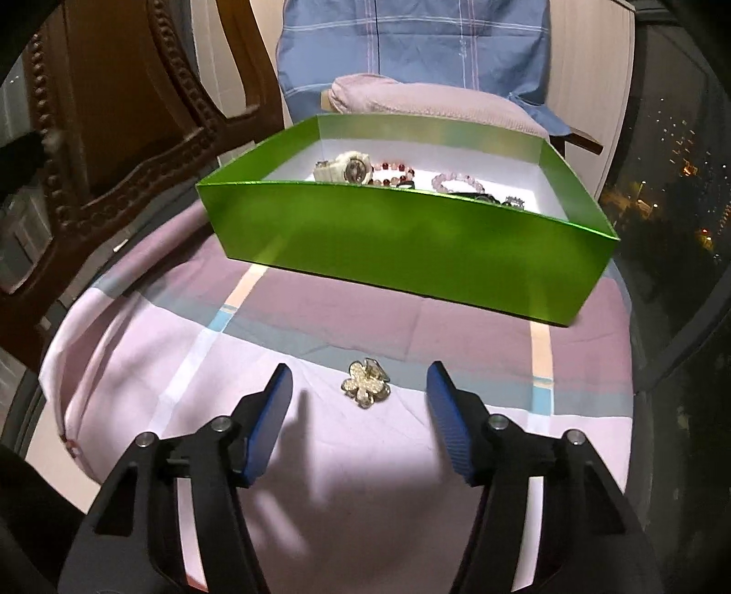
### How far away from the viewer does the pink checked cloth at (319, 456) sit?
Approximately 11.7 cm

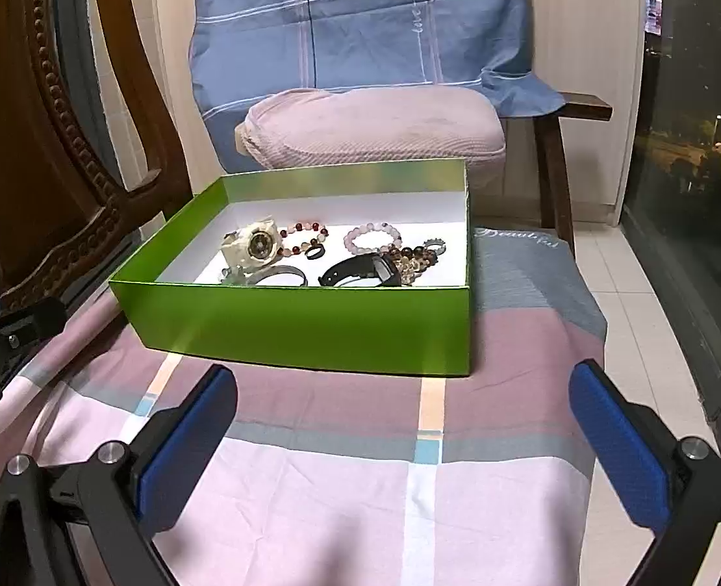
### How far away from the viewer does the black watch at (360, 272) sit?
Approximately 34.0 cm

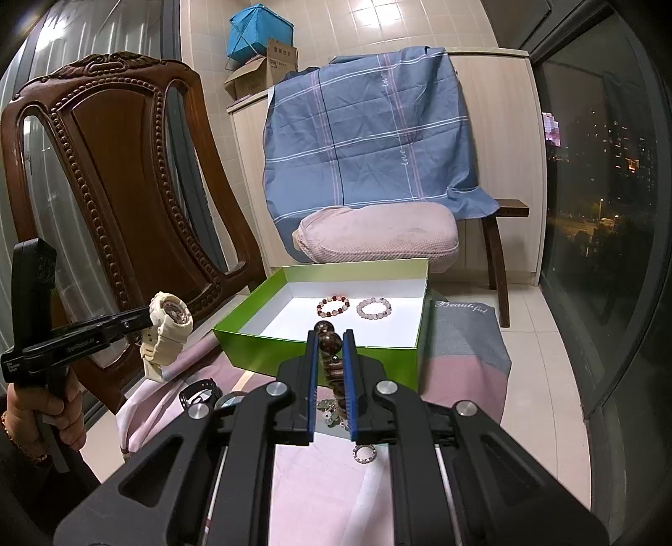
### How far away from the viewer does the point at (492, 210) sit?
Approximately 74.4 cm

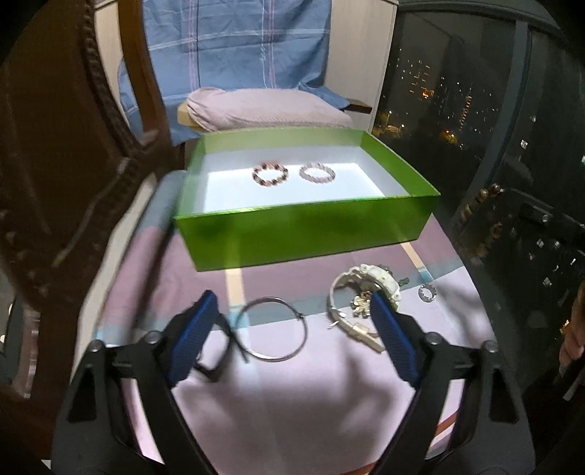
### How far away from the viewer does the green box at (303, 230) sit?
Approximately 20.4 cm

